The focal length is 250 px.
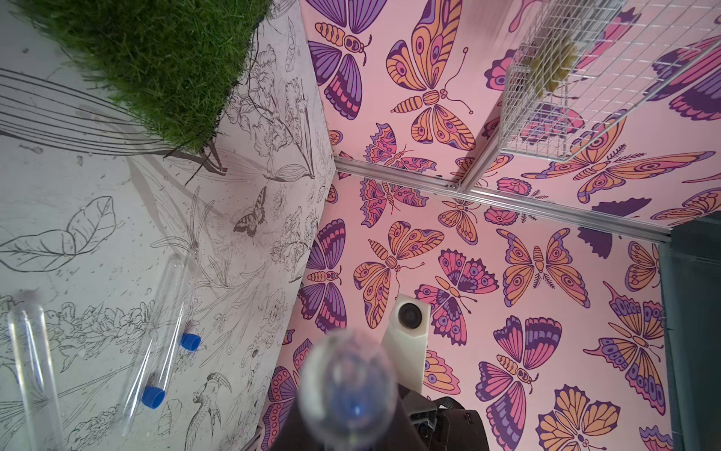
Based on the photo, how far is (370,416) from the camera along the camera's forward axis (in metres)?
0.065

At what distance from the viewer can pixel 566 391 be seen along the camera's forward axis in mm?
607

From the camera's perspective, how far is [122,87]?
0.164m

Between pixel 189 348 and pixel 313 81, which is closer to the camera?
pixel 189 348

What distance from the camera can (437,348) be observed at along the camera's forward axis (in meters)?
0.658

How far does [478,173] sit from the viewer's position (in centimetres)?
65.1

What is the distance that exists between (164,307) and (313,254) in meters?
0.518

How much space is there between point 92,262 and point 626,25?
2.154ft

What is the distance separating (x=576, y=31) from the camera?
321 millimetres

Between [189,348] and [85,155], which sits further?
[189,348]

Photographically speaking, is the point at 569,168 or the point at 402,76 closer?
the point at 402,76

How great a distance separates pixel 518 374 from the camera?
62.6 cm

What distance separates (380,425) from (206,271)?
313mm

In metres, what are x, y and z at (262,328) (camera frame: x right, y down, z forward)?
(-0.176, 0.206, 0.518)

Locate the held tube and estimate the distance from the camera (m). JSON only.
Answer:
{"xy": [349, 386], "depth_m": 0.068}

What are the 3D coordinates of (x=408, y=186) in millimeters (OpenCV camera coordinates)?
(190, -103, 803)

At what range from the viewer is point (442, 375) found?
64.0cm

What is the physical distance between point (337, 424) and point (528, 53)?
0.496m
